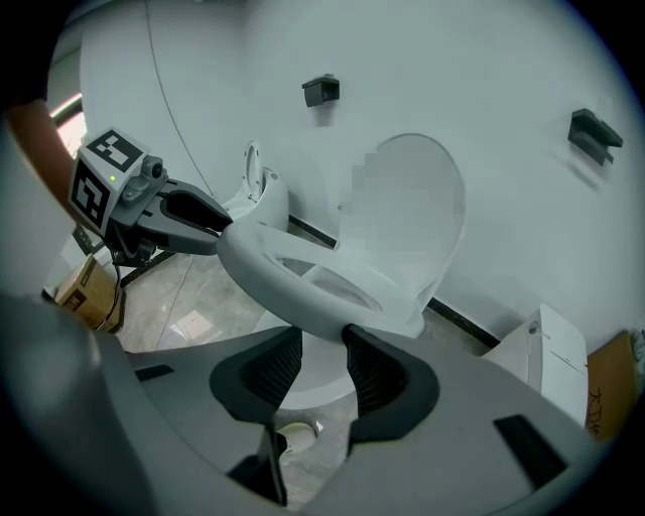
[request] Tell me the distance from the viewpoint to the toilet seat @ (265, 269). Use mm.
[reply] 114 millimetres
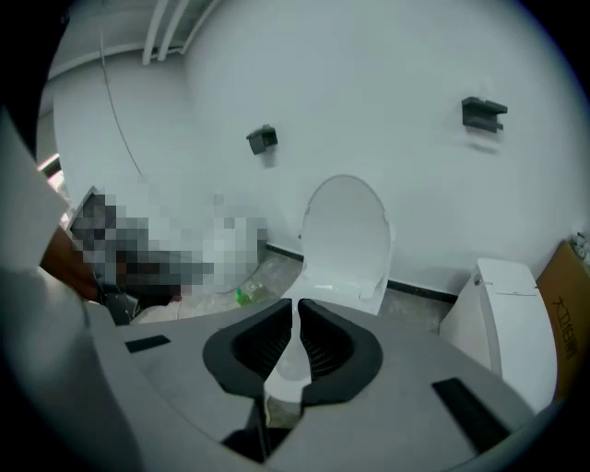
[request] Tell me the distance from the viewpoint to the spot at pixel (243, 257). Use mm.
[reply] 1135 millimetres
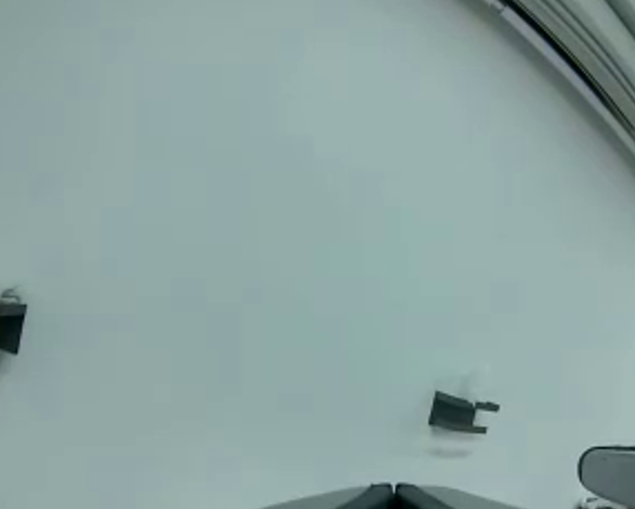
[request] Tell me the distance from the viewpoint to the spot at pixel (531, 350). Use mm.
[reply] 936 millimetres
